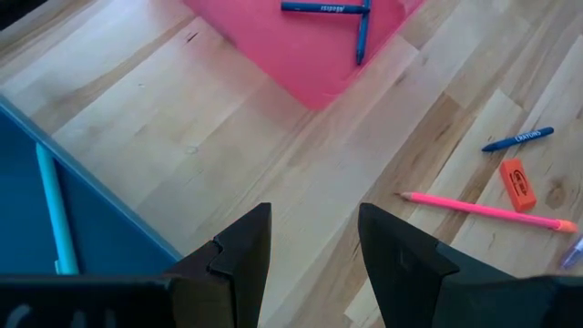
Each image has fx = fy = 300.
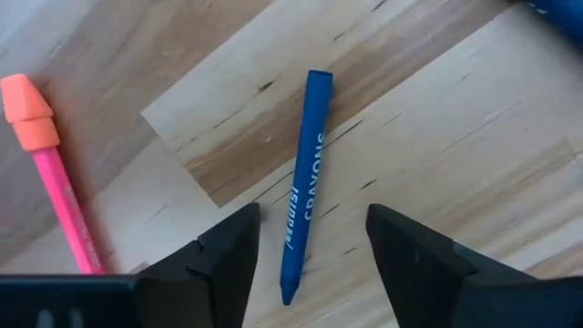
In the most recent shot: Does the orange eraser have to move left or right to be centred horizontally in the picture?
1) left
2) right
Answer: 2
